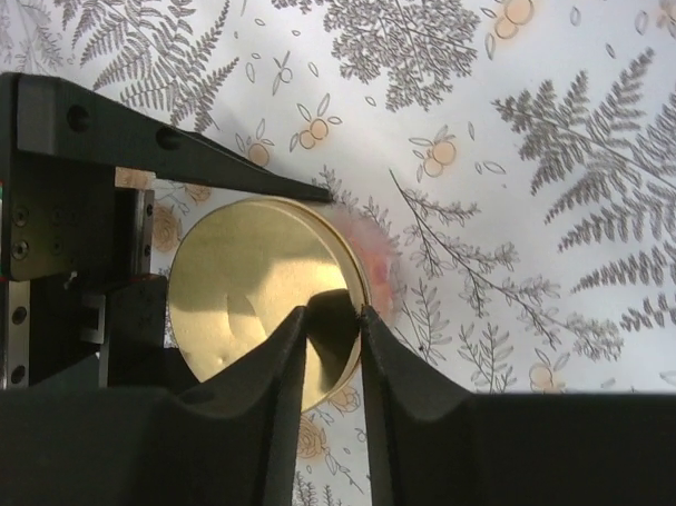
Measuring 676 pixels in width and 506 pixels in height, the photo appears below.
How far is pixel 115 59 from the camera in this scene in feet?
0.83

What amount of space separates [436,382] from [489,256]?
0.12 m

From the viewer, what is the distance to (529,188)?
177 millimetres

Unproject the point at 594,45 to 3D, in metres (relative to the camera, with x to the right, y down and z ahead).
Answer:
(0.094, -0.077, 0.161)

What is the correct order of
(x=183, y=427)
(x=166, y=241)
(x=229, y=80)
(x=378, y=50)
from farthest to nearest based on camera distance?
(x=166, y=241) > (x=229, y=80) > (x=378, y=50) > (x=183, y=427)

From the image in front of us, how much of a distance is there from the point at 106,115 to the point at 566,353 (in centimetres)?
19.4

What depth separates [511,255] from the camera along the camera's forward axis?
0.18 meters

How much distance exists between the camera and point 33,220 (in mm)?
132

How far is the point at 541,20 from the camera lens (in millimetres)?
166

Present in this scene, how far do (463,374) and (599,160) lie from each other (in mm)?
106

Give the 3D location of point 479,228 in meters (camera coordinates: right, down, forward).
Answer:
(0.061, -0.010, 0.188)

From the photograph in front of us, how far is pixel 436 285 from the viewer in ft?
0.66

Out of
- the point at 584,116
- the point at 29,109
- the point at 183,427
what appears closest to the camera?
the point at 183,427

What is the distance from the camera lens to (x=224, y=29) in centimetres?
22.2

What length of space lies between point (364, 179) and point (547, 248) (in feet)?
0.28

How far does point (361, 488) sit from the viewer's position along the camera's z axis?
23.5 cm

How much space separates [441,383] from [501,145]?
127 millimetres

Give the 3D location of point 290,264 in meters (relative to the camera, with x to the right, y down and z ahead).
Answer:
(-0.017, 0.004, 0.152)

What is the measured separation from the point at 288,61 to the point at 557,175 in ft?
0.43

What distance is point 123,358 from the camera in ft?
0.62

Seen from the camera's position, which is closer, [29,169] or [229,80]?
[29,169]

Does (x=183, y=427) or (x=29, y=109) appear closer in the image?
(x=183, y=427)

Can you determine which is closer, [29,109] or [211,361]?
[29,109]
